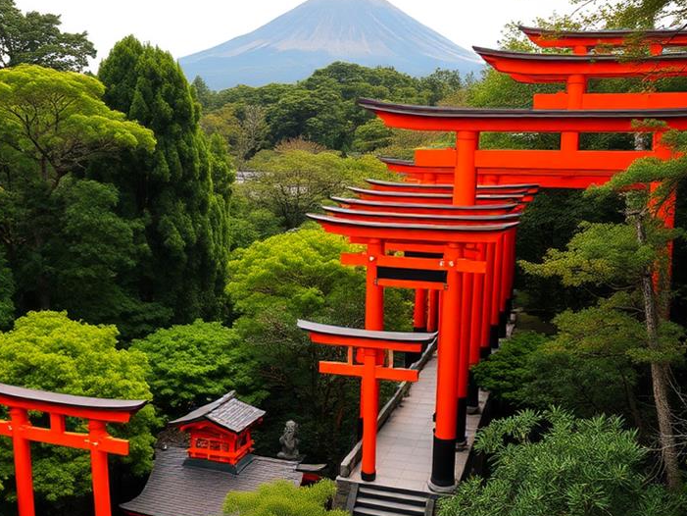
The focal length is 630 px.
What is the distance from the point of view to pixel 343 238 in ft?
58.0

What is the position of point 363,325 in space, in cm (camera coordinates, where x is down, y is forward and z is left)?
(169, 1597, -48)

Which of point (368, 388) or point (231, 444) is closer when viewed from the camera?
point (368, 388)

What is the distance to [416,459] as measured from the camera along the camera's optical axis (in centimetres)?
1165

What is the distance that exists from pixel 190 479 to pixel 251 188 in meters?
17.9

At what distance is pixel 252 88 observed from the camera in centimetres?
6022

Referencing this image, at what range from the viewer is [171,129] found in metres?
20.8

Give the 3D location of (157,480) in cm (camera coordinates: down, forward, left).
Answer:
(486, 1370, 409)

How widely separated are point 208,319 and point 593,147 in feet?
45.4

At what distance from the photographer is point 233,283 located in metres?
17.3

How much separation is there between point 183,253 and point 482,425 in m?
11.3

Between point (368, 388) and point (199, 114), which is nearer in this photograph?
point (368, 388)

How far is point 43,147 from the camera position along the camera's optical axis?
18.1m

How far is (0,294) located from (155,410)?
5.42 meters

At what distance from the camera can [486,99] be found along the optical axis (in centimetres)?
2294

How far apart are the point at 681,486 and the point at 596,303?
8230mm

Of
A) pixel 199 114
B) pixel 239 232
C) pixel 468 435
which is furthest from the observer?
pixel 239 232

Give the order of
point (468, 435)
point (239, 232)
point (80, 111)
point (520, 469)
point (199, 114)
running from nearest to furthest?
point (520, 469)
point (468, 435)
point (80, 111)
point (199, 114)
point (239, 232)

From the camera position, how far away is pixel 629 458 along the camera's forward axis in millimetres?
7205

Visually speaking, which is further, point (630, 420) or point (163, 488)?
point (163, 488)

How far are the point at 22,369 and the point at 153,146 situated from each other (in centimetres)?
905

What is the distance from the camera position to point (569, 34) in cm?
1404

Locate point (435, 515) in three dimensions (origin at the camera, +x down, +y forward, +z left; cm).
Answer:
(410, 1014, -146)
